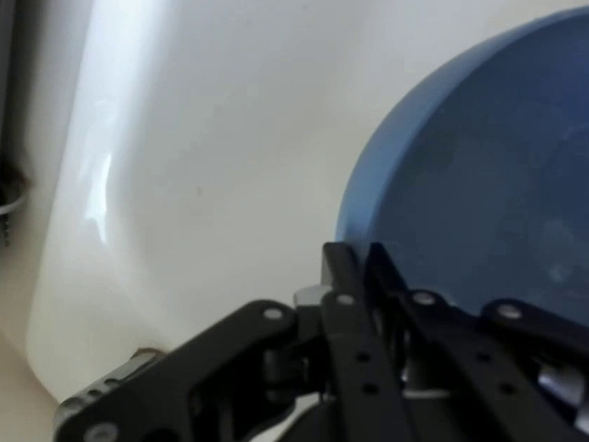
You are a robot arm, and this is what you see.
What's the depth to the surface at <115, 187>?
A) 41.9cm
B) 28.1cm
B)
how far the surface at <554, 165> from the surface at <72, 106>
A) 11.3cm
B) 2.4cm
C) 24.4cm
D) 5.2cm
C)
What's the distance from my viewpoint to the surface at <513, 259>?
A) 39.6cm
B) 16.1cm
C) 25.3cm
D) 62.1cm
C)
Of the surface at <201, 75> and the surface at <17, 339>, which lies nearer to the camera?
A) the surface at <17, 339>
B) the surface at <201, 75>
B)
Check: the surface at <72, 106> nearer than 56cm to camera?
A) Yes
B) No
A)
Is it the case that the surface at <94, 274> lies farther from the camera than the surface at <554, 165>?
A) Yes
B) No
A)
